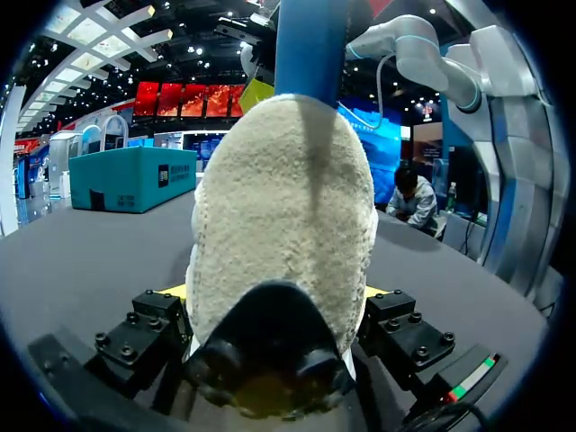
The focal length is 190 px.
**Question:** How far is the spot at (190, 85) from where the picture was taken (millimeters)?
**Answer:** 3776 millimeters

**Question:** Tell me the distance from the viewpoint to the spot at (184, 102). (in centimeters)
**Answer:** 388 centimeters

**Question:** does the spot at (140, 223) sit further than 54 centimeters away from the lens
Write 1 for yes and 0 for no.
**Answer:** 0

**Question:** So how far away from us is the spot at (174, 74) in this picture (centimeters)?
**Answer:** 343 centimeters

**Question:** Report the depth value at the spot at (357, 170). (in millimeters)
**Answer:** 63 millimeters

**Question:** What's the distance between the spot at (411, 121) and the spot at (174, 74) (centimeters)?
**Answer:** 635 centimeters

